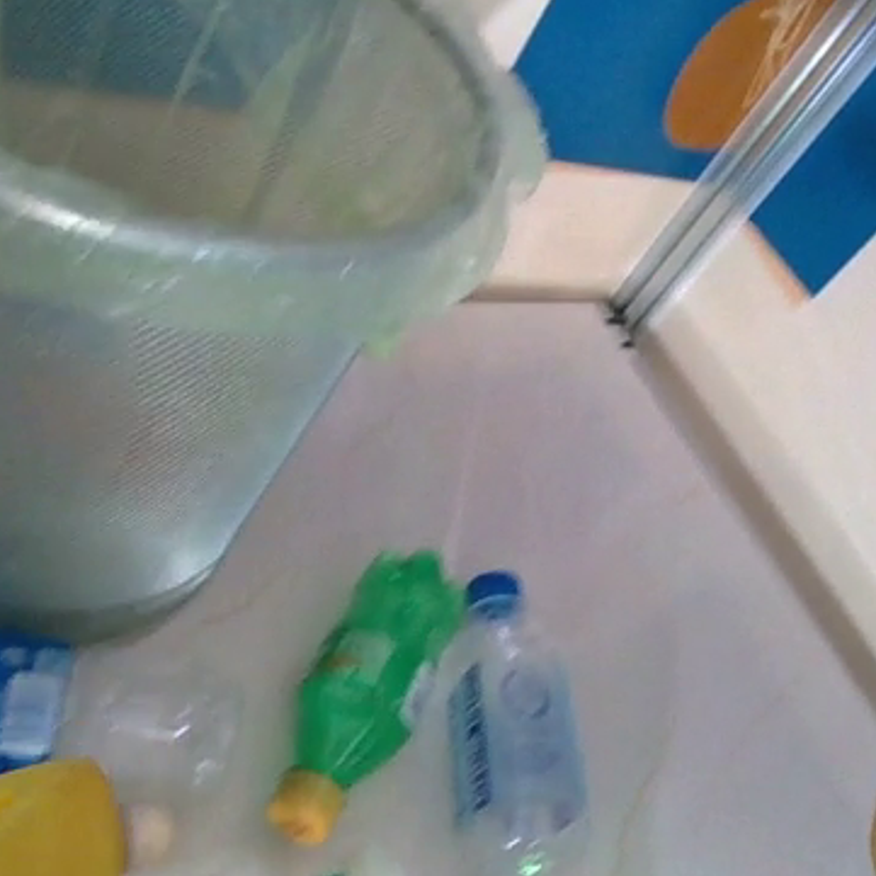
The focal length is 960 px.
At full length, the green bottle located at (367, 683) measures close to 0.160 m.
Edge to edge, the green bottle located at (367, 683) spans 0.056 m.
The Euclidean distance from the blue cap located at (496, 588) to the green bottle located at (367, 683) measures 0.120 m.
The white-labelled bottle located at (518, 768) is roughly 0.064 m across.
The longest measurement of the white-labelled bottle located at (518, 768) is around 0.162 m.
